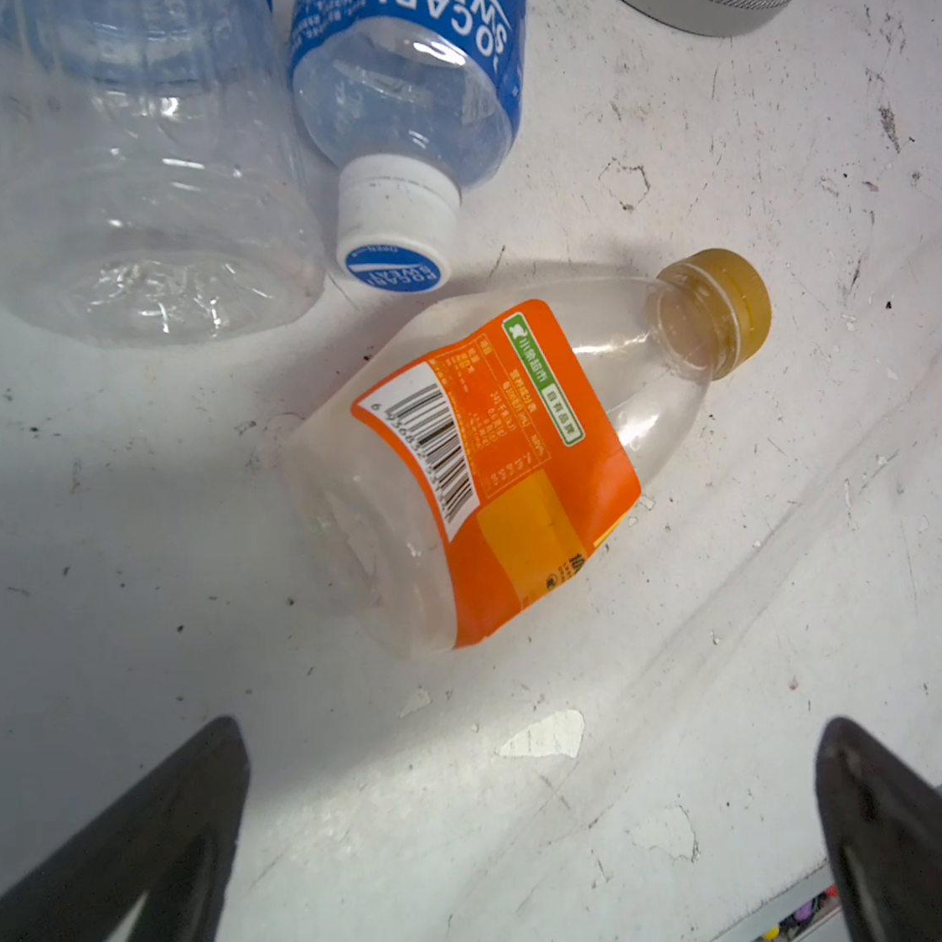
(1) A point one quarter of the way from the gold cap at x=716, y=273 toward the orange-label bottle at x=494, y=420 lies on which side of the gold cap at x=716, y=273, left or right?
Solution: left
(2) Which direction, as seen by the camera, would carry the orange-label bottle at x=494, y=420 toward the gold cap at x=716, y=273 rather than away from it: right or left?
Solution: right
